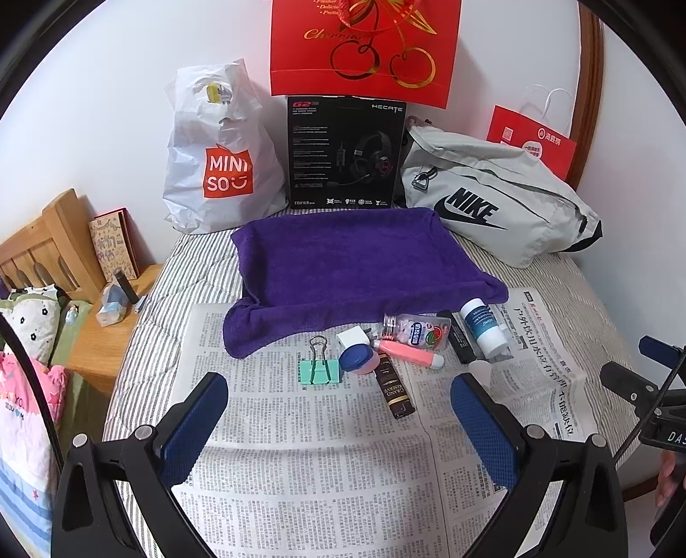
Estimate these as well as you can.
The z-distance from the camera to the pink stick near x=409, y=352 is 11.3 inches.
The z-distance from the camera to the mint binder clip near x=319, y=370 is 10.5 inches.
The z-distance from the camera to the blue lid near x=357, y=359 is 10.1 inches.
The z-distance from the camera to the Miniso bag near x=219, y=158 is 14.4 inches.
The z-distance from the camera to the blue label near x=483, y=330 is 11.6 inches.
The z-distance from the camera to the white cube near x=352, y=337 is 11.3 inches.
